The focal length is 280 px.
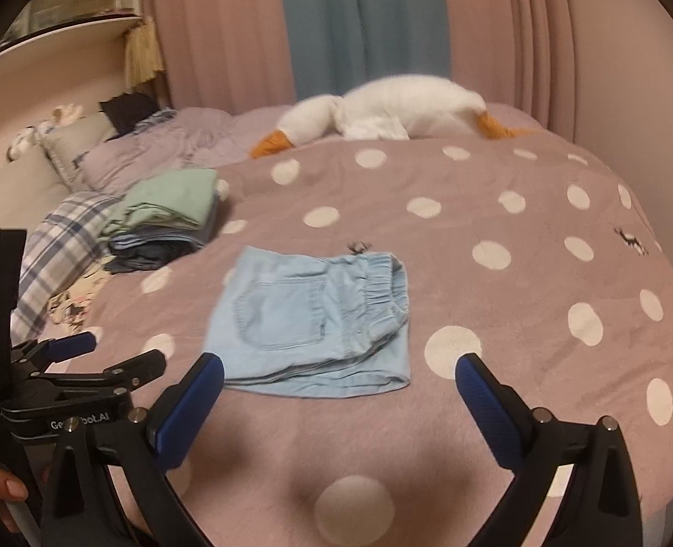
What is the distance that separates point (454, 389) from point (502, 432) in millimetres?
206

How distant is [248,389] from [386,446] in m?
0.16

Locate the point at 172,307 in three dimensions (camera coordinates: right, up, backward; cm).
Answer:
(-27.2, -5.5, -40.2)

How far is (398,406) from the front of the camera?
0.24 meters

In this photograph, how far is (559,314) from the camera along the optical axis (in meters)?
0.28

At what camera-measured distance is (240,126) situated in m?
1.04

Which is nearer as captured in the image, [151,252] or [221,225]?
[151,252]

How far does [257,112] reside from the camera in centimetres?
108.9

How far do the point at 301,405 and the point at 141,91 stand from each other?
1.90 m

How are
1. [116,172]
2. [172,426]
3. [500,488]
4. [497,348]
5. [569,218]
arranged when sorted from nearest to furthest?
[172,426], [500,488], [497,348], [569,218], [116,172]

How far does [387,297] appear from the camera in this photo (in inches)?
12.55

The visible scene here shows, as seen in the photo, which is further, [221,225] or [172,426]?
[221,225]

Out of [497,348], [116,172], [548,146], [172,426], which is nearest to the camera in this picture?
[172,426]

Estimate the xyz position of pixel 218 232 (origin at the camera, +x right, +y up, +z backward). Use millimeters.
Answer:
(-254, 89, -558)

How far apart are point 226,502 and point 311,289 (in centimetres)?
26.9

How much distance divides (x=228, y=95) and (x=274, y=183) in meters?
1.06

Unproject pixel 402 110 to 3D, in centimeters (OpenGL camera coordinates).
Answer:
(17.9, 45.0, -65.6)

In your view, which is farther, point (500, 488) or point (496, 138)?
point (496, 138)

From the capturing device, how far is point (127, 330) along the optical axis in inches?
14.52

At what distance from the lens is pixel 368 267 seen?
0.34m

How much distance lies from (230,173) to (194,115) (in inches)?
32.74

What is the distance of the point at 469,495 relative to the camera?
0.16 meters

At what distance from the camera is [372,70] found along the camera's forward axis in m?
1.03
